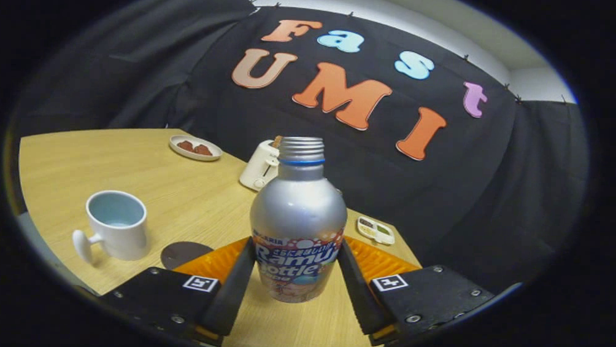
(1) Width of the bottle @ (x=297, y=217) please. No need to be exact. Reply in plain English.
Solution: It measures about 60 millimetres.
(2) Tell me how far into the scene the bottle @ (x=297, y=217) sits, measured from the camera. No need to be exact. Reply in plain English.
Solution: Somewhere near 106 millimetres.
